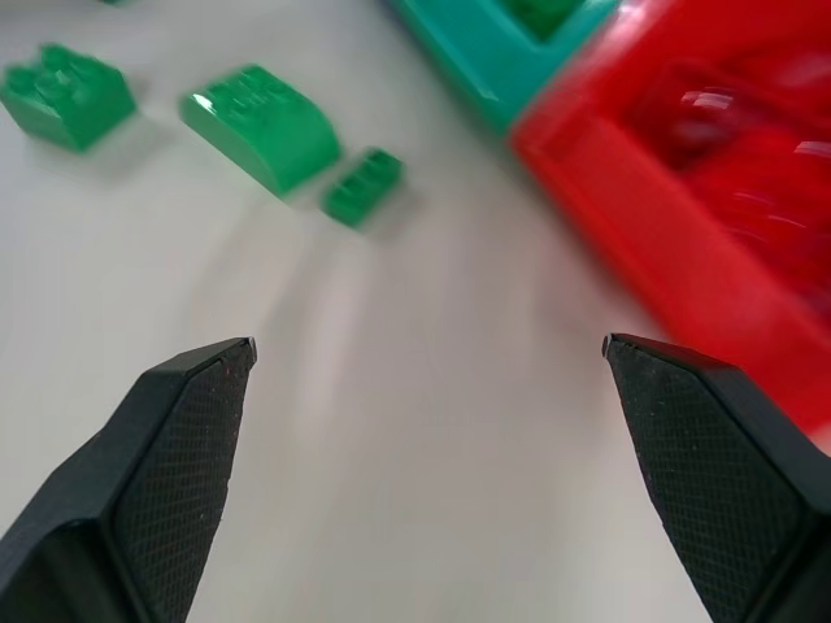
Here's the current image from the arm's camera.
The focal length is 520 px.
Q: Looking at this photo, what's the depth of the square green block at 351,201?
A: 7.5 inches.
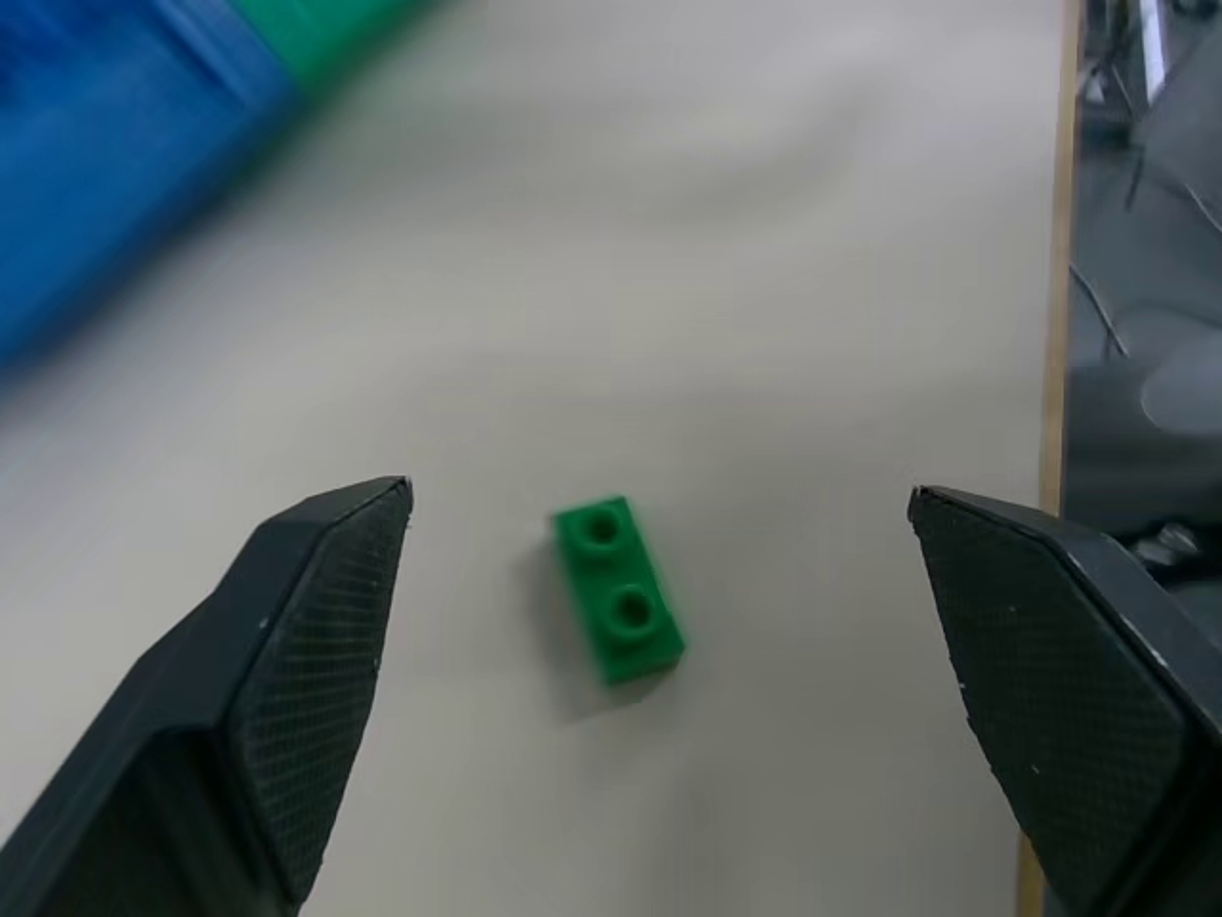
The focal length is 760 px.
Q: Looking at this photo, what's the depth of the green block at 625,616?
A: 5.4 inches.
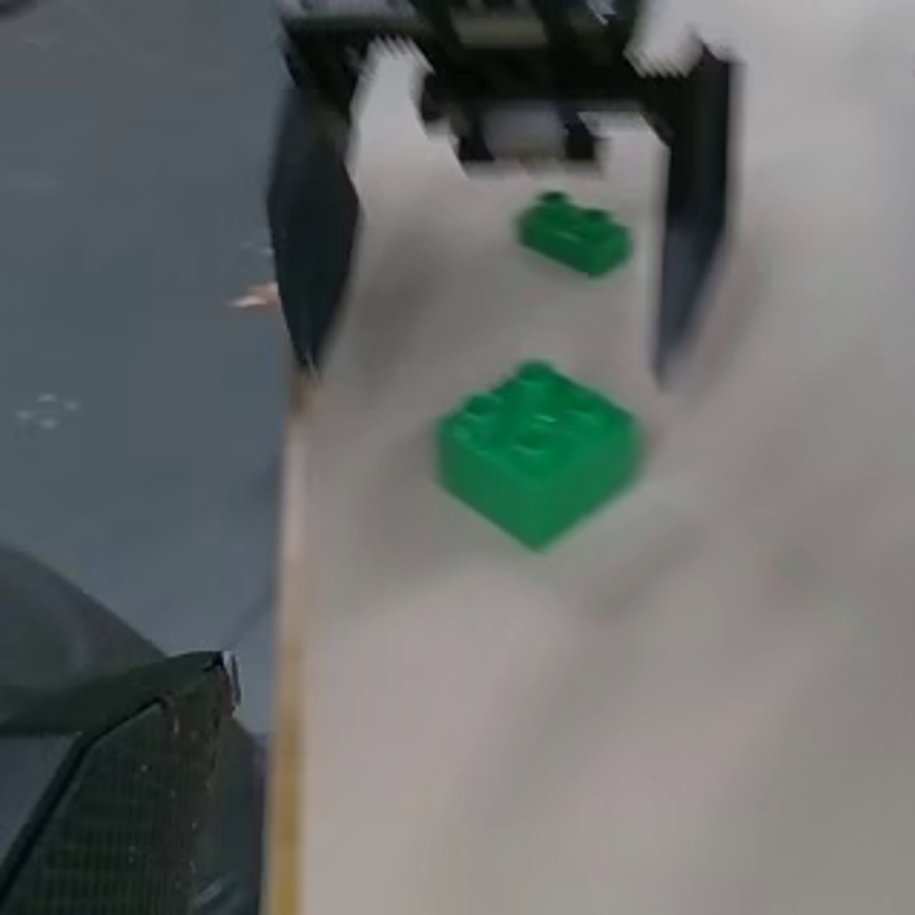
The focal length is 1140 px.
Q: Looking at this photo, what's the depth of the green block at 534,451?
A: 9.1 inches.
